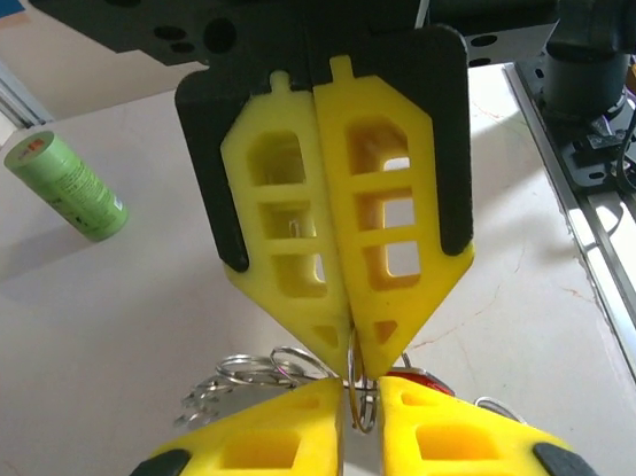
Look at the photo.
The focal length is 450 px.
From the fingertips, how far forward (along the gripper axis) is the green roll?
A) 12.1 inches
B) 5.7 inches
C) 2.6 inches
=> A) 12.1 inches
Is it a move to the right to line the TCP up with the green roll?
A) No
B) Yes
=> A) No
